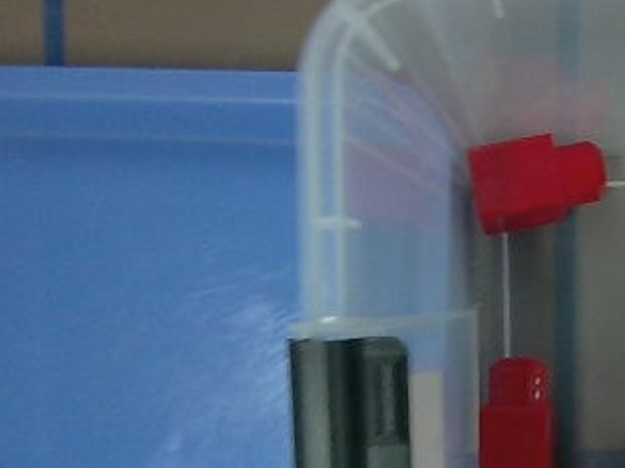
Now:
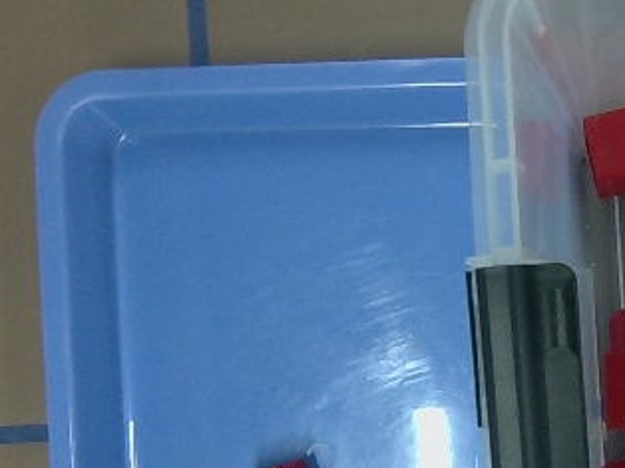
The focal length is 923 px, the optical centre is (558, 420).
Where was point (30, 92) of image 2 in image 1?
out of view
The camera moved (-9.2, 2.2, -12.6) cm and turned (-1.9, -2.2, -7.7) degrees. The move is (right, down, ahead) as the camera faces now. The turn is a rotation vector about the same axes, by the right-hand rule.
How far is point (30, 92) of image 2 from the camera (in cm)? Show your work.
Match in image 1: out of view, so can't triangulate
Estimated depth ≈ 47.6 cm
